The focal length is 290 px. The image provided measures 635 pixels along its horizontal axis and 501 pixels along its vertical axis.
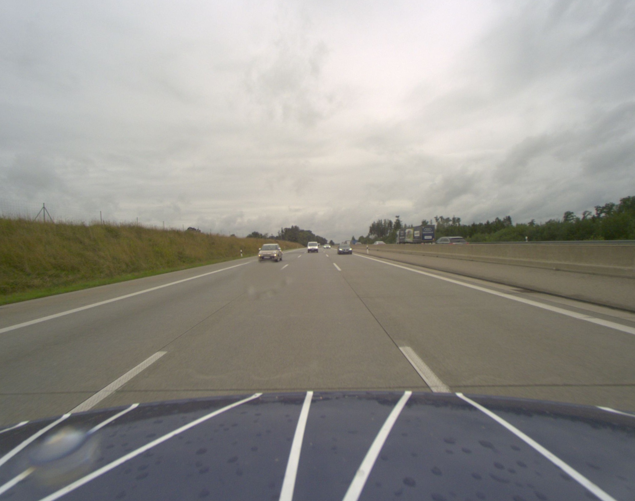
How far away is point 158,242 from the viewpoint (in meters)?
27.6

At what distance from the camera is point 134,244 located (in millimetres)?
23220

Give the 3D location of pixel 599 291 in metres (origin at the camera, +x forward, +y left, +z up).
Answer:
(7.72, -7.25, -1.06)

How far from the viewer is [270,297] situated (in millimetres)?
9056

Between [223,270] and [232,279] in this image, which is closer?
[232,279]

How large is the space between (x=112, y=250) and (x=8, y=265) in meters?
6.99

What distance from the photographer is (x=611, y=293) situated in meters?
7.52

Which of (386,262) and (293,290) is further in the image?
(386,262)

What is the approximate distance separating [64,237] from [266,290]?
16.3m

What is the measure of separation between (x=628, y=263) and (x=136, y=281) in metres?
18.6

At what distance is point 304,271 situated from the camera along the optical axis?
16.8 metres

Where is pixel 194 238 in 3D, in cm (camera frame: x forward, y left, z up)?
(3744, 1608, 155)

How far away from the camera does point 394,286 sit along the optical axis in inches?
417

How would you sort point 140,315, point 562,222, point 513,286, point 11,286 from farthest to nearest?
point 562,222 > point 11,286 > point 513,286 > point 140,315

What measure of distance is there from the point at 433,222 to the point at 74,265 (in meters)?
47.5

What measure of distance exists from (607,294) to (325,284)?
8102 mm

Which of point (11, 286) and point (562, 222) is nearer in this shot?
point (11, 286)

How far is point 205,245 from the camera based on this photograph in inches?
1493

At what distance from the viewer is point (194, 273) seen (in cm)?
1750

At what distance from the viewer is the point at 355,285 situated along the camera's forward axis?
11.2 metres

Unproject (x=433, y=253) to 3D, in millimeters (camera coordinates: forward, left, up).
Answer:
(21344, -8338, -214)

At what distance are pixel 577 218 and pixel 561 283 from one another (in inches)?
2520

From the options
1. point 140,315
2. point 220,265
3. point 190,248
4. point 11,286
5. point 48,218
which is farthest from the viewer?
point 190,248
